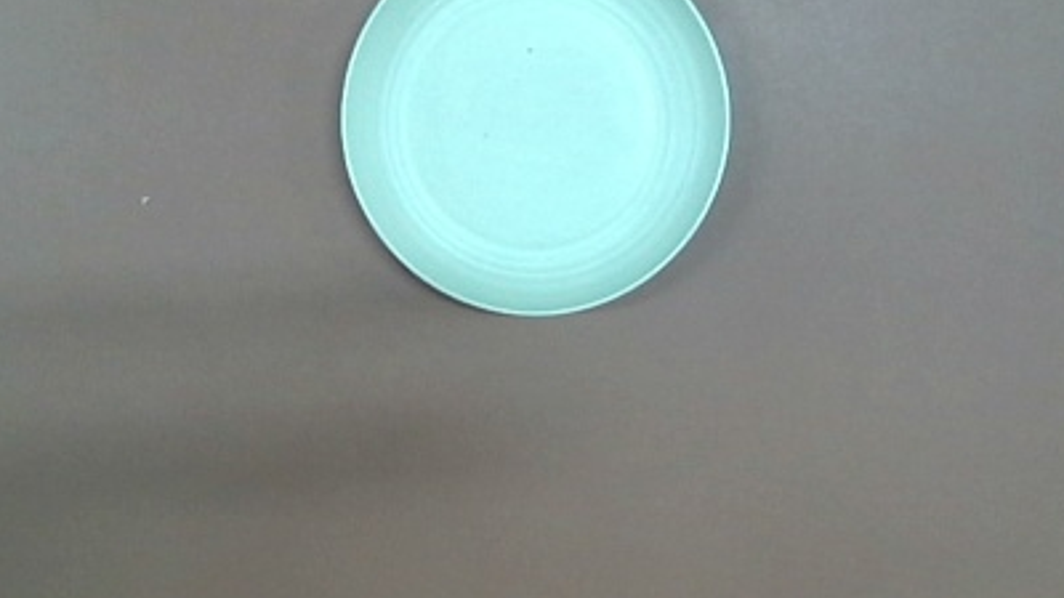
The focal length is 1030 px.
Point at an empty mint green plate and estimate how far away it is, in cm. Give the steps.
Pixel: (535, 118)
Edges: (341, 120), (730, 120)
Size in the image = 730 − 341 = 389 px
Real size ≈ 22.7 cm
Distance from the camera = focal length × real size / size in the image = 1030 × 22.7 / 389 = 60.1 cm
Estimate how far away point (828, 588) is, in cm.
66.2
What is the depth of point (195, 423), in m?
0.64
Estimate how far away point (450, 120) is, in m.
0.61
